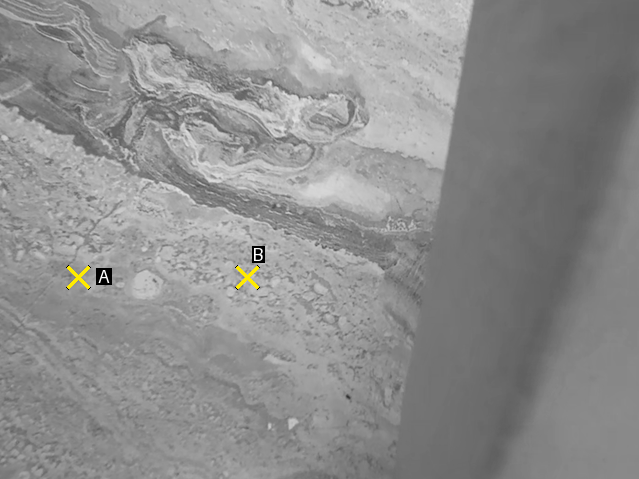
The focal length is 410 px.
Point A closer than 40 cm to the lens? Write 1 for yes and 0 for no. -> 1
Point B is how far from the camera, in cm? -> 16.0
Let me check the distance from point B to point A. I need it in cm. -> 5.7
